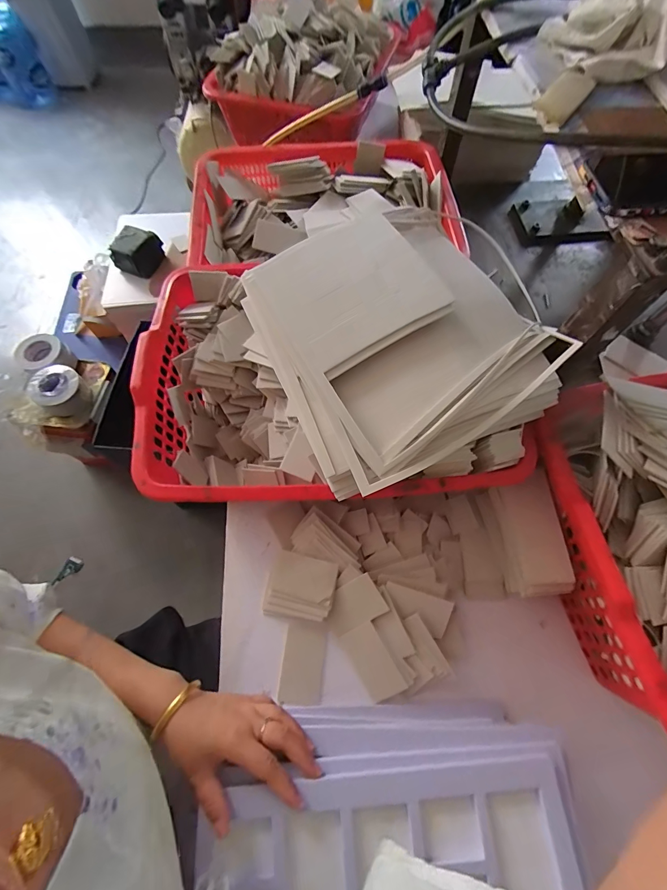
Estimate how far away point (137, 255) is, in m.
1.15
